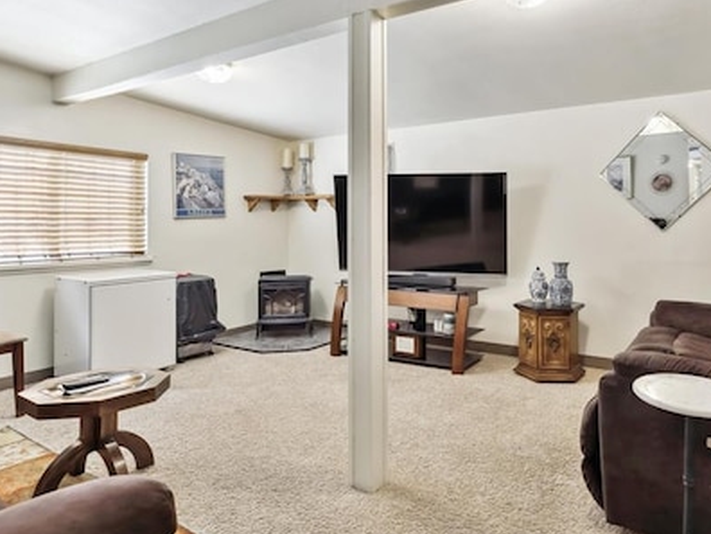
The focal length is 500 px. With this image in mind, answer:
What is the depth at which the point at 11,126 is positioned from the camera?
3.84 meters

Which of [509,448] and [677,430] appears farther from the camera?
[509,448]

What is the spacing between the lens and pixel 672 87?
3195 mm

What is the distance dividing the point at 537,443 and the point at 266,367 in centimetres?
231

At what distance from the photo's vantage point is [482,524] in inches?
76.3

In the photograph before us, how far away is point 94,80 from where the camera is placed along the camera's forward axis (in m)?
3.58

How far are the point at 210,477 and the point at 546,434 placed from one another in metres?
1.72

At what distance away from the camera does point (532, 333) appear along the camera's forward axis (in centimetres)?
365

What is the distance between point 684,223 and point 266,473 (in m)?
3.21

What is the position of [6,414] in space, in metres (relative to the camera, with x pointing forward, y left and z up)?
(3.41, 2.08, -0.88)

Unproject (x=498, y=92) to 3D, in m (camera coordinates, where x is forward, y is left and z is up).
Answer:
(3.65, -1.11, 1.34)

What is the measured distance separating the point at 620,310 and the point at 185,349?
3579 millimetres

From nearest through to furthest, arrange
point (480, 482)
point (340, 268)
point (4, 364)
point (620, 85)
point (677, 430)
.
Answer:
point (677, 430), point (480, 482), point (620, 85), point (4, 364), point (340, 268)

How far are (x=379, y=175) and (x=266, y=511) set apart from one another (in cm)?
145

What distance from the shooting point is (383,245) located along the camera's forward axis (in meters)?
2.21

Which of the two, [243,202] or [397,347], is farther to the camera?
[243,202]

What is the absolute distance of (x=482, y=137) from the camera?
168 inches

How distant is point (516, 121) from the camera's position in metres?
4.07

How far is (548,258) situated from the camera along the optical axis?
401 centimetres

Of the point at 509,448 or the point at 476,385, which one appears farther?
the point at 476,385

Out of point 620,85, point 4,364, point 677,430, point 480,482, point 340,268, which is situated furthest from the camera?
point 340,268

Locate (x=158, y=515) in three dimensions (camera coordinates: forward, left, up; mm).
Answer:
(990, 346, -445)

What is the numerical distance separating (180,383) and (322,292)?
2080 millimetres
